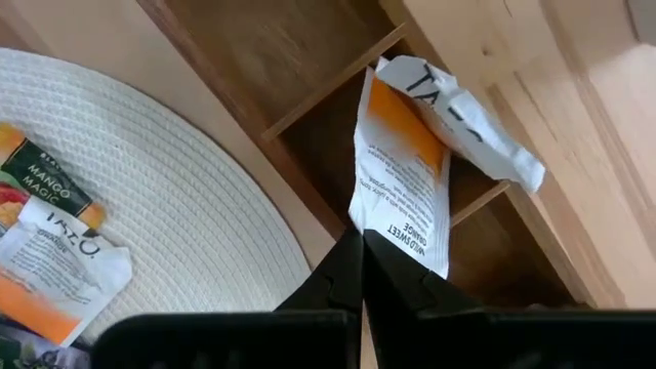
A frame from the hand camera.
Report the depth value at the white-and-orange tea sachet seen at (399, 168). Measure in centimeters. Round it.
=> 12 cm
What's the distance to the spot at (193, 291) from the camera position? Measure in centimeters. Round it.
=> 20 cm
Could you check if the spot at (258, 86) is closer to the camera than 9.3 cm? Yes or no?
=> No
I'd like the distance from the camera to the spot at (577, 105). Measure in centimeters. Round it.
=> 18 cm
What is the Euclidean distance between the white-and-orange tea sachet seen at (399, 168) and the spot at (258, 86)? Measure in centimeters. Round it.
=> 9 cm
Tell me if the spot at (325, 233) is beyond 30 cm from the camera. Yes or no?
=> No
